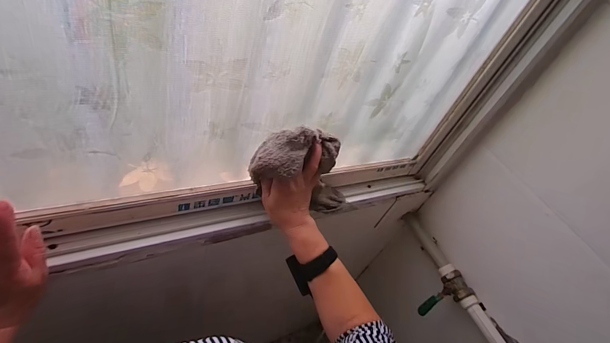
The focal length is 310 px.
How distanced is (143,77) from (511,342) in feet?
2.771

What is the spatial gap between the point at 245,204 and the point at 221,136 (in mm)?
178

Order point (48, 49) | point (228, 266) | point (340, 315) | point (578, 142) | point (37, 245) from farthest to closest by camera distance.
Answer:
point (228, 266)
point (578, 142)
point (340, 315)
point (37, 245)
point (48, 49)

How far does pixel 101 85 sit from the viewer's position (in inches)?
12.45

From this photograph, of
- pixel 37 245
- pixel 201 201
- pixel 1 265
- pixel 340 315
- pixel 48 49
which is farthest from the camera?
pixel 201 201

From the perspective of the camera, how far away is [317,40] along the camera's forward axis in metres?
0.387

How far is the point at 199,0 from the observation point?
0.977 ft

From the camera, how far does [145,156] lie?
40.2cm

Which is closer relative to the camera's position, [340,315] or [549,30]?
[340,315]

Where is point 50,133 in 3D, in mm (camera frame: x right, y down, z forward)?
(-274, -41, 331)

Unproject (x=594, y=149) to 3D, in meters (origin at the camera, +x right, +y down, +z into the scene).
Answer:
(0.523, -0.040, 0.555)

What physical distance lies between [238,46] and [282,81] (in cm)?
7.9

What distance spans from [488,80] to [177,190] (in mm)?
608

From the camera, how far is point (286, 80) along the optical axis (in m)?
0.412

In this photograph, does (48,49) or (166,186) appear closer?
(48,49)

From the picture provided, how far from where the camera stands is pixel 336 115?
1.669 ft

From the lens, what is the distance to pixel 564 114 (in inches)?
23.42

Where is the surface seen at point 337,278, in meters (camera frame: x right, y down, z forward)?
(0.051, 0.165, 0.475)

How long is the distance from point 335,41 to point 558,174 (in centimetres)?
53.5

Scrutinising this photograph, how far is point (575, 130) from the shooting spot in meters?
0.583

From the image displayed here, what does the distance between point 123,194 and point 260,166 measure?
7.78 inches

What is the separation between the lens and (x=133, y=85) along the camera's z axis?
330 millimetres

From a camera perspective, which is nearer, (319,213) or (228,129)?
(228,129)
